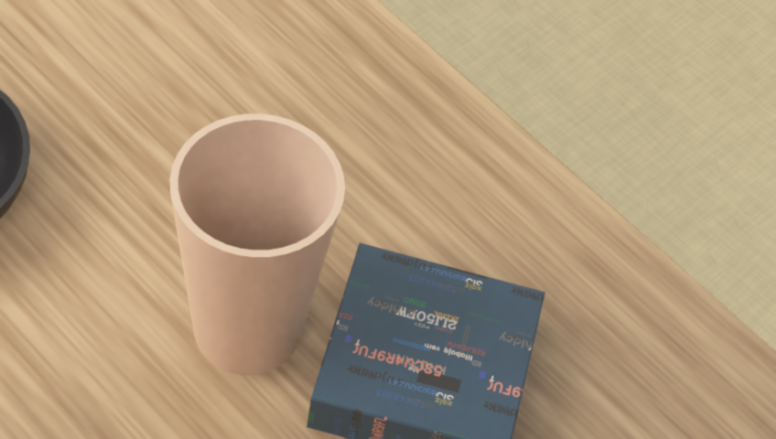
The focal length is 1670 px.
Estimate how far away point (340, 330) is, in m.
0.699
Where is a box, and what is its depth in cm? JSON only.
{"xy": [425, 352], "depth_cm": 69.7}
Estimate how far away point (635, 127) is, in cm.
185.6
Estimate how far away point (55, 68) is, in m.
0.793
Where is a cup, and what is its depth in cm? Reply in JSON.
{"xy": [254, 208], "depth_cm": 69.4}
